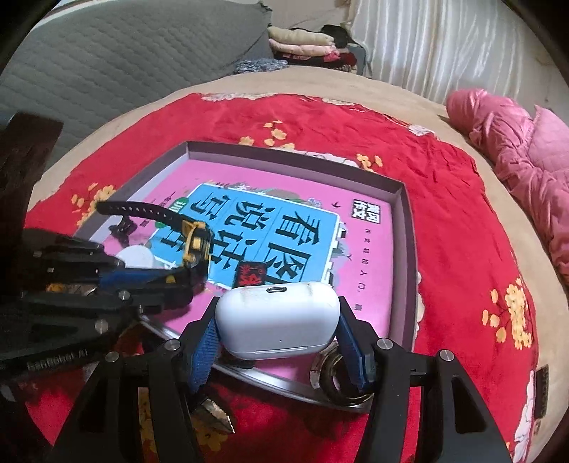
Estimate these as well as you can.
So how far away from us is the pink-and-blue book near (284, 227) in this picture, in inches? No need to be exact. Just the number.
8
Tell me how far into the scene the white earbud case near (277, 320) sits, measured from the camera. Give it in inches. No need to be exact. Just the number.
3
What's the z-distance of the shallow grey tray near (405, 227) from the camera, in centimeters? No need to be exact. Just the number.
18
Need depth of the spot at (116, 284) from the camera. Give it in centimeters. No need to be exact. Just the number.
10
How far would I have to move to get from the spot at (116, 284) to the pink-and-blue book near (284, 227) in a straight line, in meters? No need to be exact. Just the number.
0.15
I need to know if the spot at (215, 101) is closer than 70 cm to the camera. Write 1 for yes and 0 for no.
1
